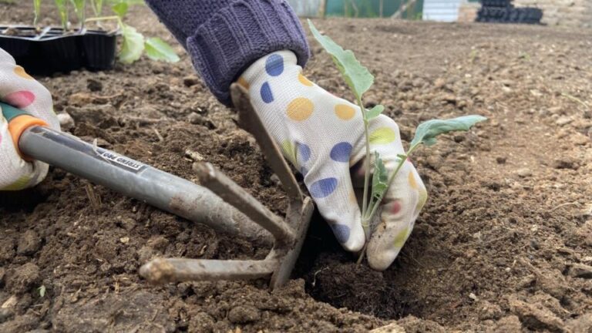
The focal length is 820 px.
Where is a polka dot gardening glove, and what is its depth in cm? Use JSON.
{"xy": [334, 154], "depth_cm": 59.5}
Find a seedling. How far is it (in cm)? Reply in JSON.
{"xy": [422, 131], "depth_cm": 57.6}
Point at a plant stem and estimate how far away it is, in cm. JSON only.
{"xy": [365, 168], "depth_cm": 59.0}
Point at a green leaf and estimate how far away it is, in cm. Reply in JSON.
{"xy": [346, 64], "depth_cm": 56.0}
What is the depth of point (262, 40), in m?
0.605
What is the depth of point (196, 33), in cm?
62.1
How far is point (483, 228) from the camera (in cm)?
63.9
